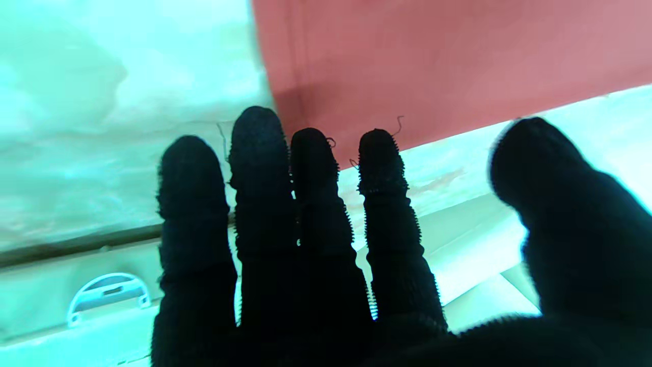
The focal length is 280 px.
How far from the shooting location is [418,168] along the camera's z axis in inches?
12.65

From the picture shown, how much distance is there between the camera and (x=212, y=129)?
158mm

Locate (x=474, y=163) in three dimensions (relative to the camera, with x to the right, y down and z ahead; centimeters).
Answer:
(20.0, -2.6, 37.8)

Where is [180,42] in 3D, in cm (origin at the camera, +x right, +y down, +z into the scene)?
(-6.0, -5.8, 11.3)

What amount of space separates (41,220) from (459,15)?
27.7 cm

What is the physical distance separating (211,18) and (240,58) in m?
0.021

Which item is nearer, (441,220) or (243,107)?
(243,107)

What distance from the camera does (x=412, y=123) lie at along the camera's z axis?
0.746 feet

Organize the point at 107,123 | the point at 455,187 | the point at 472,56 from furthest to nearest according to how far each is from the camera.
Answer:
the point at 455,187 > the point at 472,56 > the point at 107,123

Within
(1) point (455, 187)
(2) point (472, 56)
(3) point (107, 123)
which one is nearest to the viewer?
(3) point (107, 123)

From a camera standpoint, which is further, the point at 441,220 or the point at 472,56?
the point at 441,220

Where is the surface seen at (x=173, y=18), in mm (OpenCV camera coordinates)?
(-59, -62, 105)

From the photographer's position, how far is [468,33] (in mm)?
164

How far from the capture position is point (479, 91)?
0.223 metres

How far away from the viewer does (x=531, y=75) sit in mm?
230

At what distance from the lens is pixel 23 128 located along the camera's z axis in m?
0.119

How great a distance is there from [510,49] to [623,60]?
180 mm

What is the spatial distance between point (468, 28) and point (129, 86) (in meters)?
0.180

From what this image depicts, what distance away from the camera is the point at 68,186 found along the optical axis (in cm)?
15.7

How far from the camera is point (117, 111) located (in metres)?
0.128

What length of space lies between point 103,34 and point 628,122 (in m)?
0.704

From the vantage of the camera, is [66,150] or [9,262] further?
[9,262]

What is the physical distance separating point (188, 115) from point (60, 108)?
5.0cm
